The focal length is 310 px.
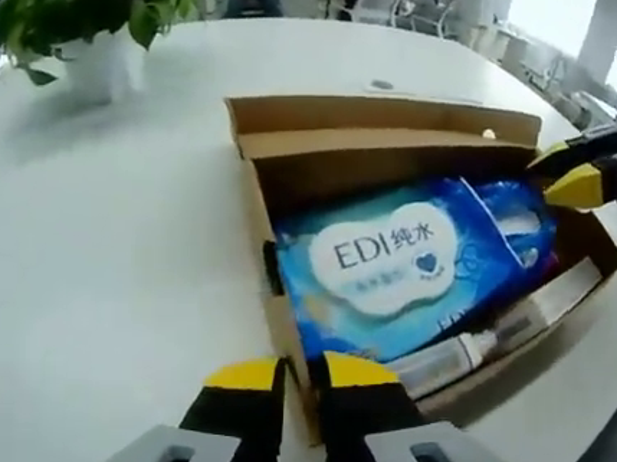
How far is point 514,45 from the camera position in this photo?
124.84 inches

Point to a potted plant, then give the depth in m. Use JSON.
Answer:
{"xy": [105, 0], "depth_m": 0.236}

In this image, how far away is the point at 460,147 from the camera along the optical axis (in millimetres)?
216

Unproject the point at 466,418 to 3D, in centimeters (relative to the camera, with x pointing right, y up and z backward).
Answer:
(11.3, -13.4, -16.5)

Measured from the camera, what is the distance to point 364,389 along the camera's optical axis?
0.078 meters

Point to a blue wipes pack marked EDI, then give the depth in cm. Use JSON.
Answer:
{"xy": [386, 264], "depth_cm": 19.7}

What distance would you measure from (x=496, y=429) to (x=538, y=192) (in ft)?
0.761

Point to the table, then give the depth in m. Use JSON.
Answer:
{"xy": [48, 252], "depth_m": 0.208}

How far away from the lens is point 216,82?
1.441 ft

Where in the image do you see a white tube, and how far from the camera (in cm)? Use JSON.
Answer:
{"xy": [465, 346], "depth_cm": 17.2}

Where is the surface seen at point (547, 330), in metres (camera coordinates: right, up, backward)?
(0.160, -0.068, -0.149)

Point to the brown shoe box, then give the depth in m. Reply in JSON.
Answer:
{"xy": [386, 148], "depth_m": 0.198}

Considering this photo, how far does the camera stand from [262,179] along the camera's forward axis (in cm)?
18.7

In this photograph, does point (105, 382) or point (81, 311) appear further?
point (81, 311)

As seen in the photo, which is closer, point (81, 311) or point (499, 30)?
point (81, 311)

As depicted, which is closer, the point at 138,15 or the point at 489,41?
the point at 138,15

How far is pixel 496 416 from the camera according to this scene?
164 millimetres

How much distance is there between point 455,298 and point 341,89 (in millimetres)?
387

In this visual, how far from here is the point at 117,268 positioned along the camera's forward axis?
21.3cm

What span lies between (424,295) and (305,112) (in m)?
0.232

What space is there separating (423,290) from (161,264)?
196 mm

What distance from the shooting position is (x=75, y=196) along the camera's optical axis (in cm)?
25.5
